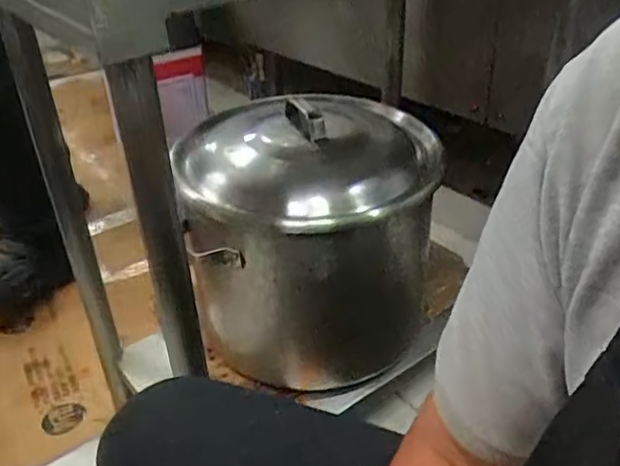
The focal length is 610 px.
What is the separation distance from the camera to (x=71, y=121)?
7.645 feet

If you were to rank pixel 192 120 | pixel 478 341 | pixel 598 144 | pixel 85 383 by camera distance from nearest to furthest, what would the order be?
pixel 598 144 → pixel 478 341 → pixel 85 383 → pixel 192 120

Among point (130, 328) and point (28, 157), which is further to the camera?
point (130, 328)

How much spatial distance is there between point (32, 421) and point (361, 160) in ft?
2.31

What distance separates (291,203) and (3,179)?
712 mm

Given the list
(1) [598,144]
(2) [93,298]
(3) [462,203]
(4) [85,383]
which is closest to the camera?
(1) [598,144]

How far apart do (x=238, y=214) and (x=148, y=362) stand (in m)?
0.38

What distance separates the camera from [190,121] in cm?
192.2

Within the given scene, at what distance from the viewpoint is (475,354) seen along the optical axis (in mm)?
339

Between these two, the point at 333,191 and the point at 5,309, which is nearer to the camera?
the point at 333,191

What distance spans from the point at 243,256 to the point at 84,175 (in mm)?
1220

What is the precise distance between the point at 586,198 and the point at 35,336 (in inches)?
47.77

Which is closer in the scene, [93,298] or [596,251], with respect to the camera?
[596,251]

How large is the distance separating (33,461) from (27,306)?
0.37 meters

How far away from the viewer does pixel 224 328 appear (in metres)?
0.94

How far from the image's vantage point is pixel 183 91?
174.1 centimetres

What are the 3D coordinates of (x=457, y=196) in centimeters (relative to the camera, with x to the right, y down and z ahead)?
(29.0, -7.2, 119.9)

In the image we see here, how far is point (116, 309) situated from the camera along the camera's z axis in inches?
54.80

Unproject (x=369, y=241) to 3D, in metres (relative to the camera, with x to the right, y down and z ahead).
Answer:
(0.078, 0.011, 0.801)

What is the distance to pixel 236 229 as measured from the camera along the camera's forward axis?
30.86 inches

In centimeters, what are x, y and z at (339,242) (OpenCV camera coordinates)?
(3.7, 1.2, 77.3)

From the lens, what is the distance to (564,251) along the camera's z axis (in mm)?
263

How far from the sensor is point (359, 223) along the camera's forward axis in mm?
768
